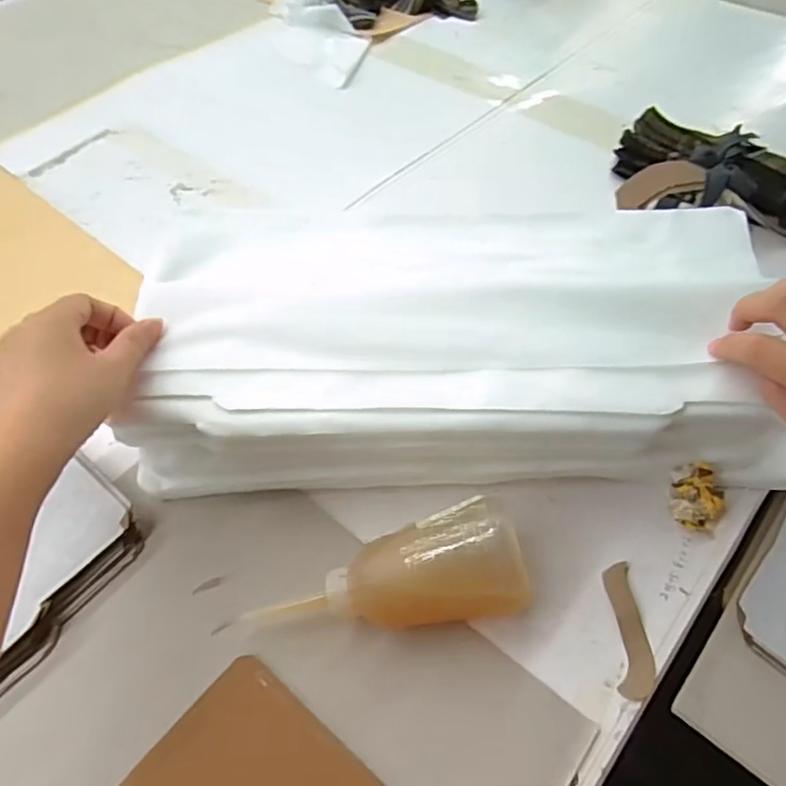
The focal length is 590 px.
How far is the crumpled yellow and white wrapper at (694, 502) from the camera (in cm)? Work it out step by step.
Edge pixels: (697, 462), (697, 532)
Physical size ≈ 4.7 cm
Apparent size = 532 - 462 = 70 px
Depth = focal length × physical size / apparent size = 590 × 4.7 / 70 = 39.6 cm
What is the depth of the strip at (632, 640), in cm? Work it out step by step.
Edge pixels: (620, 561), (639, 702)
Physical size ≈ 8.8 cm
Apparent size = √((639 - 620)² + (702 - 561)²) = 142 px
Depth = focal length × physical size / apparent size = 590 × 8.8 / 142 = 36.6 cm
